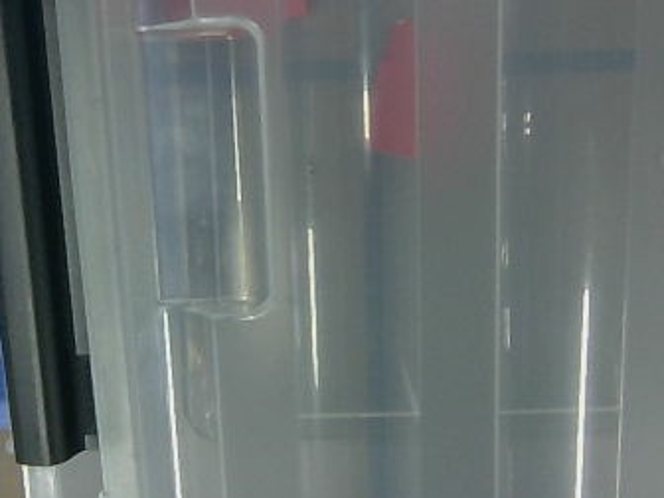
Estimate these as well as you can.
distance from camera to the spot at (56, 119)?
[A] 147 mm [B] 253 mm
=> B
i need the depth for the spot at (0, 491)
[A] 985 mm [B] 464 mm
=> B
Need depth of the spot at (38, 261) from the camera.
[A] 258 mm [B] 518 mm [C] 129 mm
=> A
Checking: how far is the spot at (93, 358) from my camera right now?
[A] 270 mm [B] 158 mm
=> A
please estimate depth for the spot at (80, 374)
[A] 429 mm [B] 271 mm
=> B
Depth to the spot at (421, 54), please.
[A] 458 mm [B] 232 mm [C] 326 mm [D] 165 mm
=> B
